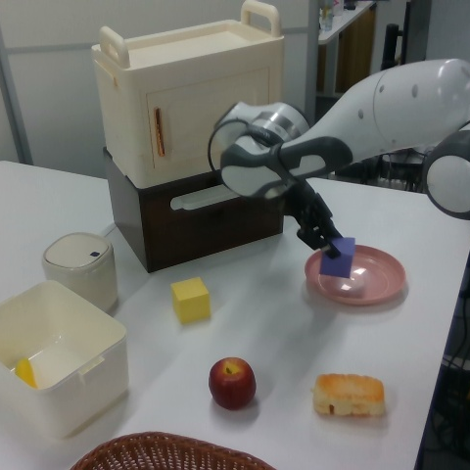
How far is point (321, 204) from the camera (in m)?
1.205
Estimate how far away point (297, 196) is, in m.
1.117
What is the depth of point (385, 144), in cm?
80.5
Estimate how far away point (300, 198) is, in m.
1.119
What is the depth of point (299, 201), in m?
1.120
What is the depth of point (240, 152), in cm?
97.3
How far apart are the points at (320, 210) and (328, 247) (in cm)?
7.6
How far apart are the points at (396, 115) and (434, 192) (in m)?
0.125
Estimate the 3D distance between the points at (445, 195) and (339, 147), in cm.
18.8
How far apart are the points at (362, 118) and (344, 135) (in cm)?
3.5
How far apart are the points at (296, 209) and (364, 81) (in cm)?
34.6
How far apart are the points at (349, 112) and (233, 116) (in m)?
0.281
